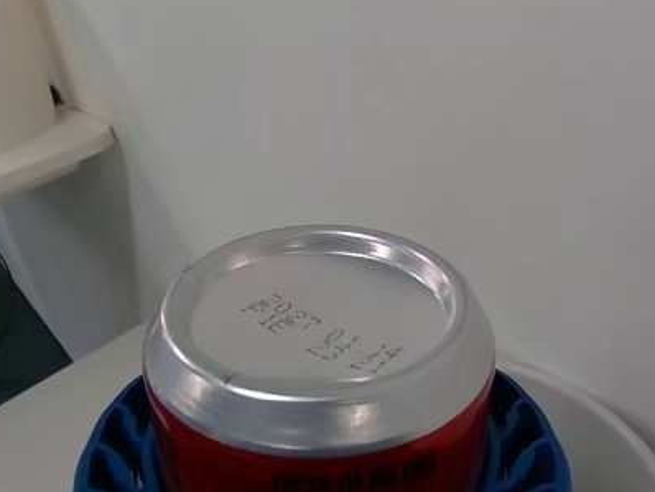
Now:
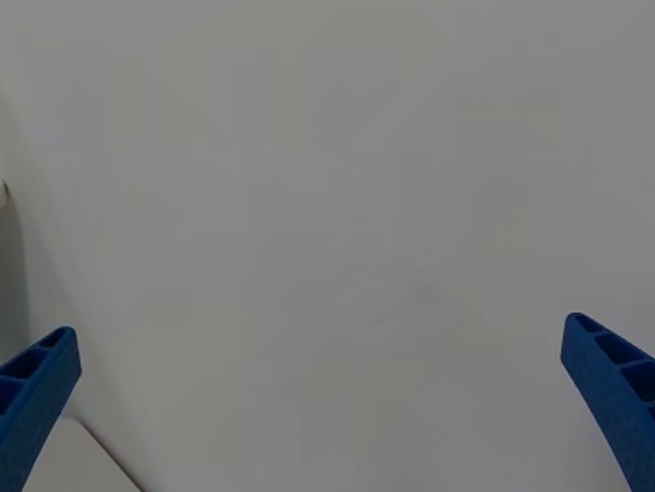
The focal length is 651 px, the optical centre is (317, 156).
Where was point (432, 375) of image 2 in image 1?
[442, 232]
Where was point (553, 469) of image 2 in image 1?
[521, 285]
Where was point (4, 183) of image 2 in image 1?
[110, 126]
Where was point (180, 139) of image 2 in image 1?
[257, 78]
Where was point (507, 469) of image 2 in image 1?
[494, 291]
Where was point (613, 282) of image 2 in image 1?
[543, 150]
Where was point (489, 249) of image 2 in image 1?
[471, 137]
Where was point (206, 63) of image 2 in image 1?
[274, 20]
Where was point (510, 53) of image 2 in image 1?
[473, 6]
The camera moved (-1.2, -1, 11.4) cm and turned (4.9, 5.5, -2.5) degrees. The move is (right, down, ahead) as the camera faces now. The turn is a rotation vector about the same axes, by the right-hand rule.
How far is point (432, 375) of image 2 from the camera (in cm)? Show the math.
Match in image 1: (442, 232)
Lens distortion: small
With the camera's turn undone = (442, 232) rotated by (-4.9, -5.5, 2.5) degrees = (375, 292)
Shift in y = 292 − 375 = -83 px
Pixels from centre = 292 − 156 = 136 px
Depth = (focal length × move down − pixels from centre × move ahead) / shift = (651 × (-1) − 136 × 11.4) / (-83) = (-651 − 1550.4) / (-83) = -2201.4 / (-83) = 26.5 cm
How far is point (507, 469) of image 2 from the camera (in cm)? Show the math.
Match in image 1: (494, 291)
Lens distortion: small
With the camera's turn undone = (494, 291) rotated by (-4.9, -5.5, 2.5) degrees = (424, 353)
Shift in y = 353 − 469 = -116 px
Pixels from centre = 353 − 156 = 197 px
Depth = (focal length × move down − pixels from centre × move ahead) / shift = (651 × (-1) − 197 × 11.4) / (-116) = (-651 − 2245.8) / (-116) = -2896.8 / (-116) = 25.0 cm
